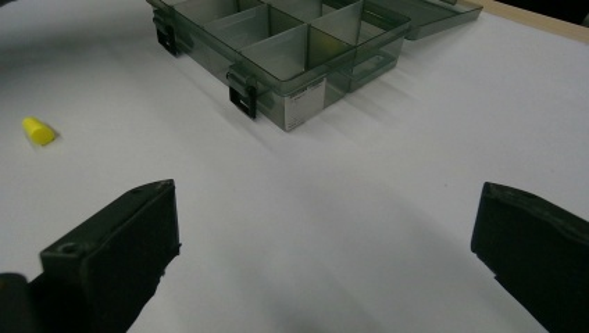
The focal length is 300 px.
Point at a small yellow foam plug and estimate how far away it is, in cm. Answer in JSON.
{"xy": [39, 132], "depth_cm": 20.2}
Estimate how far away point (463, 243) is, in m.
0.157
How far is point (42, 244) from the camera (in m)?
0.160
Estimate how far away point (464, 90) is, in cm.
24.0
